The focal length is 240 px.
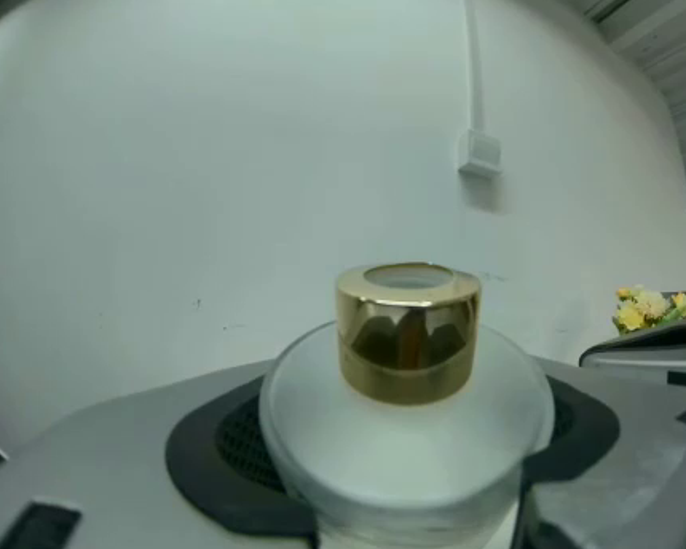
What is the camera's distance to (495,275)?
0.45 meters

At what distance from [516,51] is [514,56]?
32mm

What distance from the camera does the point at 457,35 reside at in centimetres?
40.1

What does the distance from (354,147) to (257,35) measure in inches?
14.13

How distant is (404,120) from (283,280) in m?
0.39

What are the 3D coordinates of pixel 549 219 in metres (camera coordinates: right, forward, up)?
(0.511, 0.449, 0.127)

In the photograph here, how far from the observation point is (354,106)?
409 millimetres

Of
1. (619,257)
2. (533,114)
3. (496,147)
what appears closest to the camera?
(496,147)

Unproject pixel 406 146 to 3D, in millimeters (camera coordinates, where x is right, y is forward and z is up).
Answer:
(117, 420, 254)

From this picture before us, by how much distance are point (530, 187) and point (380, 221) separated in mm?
394

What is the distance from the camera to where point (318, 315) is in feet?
1.42

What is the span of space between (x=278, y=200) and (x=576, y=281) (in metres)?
0.76

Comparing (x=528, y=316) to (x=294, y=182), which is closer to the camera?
(x=294, y=182)

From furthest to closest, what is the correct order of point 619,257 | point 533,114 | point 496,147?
1. point 619,257
2. point 533,114
3. point 496,147

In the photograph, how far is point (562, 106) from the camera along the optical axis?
42.9 cm

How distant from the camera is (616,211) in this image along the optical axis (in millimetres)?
464

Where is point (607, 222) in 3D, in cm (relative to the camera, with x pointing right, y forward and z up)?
(82.2, 46.3, 13.8)

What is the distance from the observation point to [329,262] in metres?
0.43

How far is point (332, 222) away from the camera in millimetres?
424

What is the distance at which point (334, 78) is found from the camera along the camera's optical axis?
40.2cm

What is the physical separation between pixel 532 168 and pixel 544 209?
0.11 meters

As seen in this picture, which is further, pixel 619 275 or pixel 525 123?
pixel 619 275

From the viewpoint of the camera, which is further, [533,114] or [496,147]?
[533,114]
